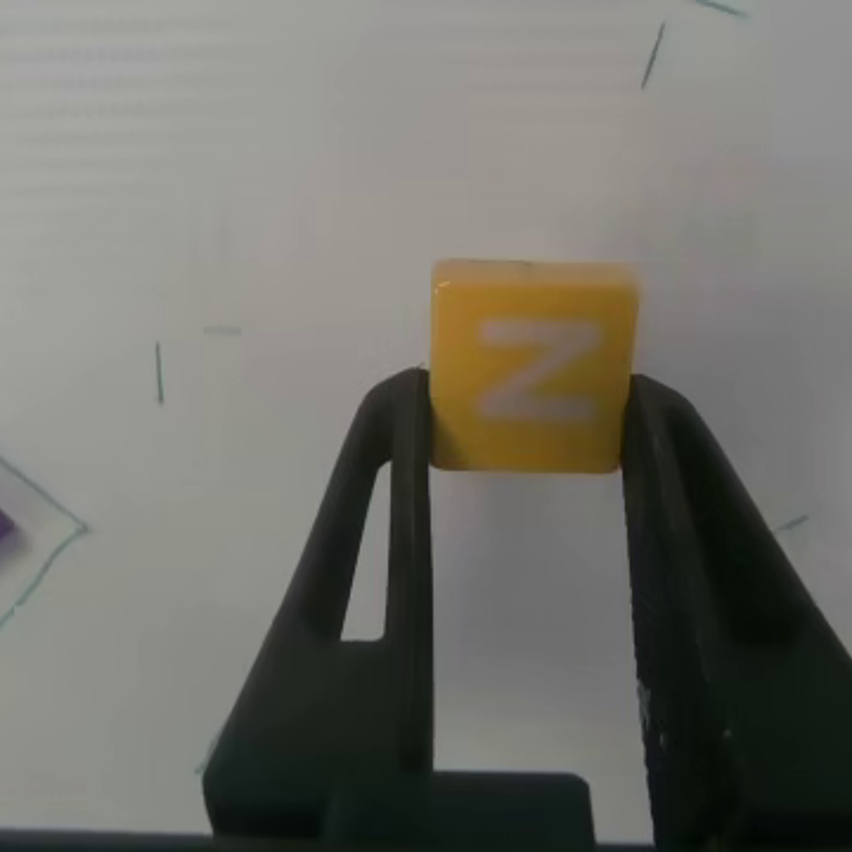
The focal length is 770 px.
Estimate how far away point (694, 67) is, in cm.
14.3
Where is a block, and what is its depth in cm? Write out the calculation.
Location: (533, 320)
Edge pixels: (530, 469), (536, 263)
Size in the image = √((536 − 530)² + (469 − 263)²) = 206 px
True size ≈ 3.3 cm
Distance from the camera = focal length × true size / size in the image = 770 × 3.3 / 206 = 12.3 cm
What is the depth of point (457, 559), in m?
0.187
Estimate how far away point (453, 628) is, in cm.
19.5
